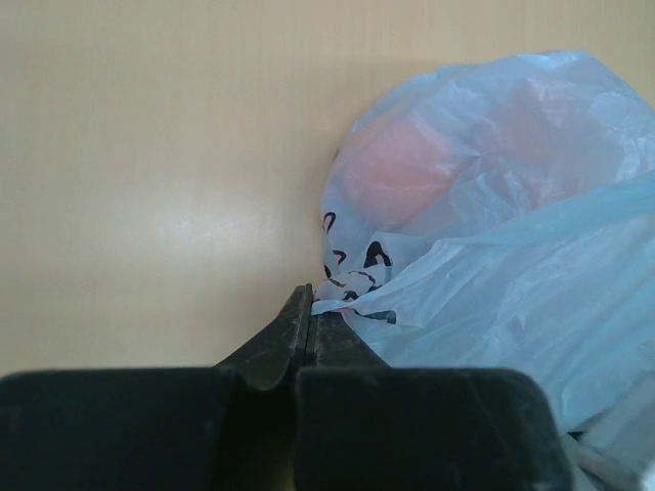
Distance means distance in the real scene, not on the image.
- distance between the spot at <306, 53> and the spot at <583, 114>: 19 cm
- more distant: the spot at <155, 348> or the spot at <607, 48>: the spot at <607, 48>
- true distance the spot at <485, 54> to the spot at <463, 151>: 12 cm
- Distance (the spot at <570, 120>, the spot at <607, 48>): 16 cm
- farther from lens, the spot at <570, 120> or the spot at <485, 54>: the spot at <485, 54>
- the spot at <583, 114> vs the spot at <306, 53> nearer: the spot at <583, 114>
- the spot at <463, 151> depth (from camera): 26 cm
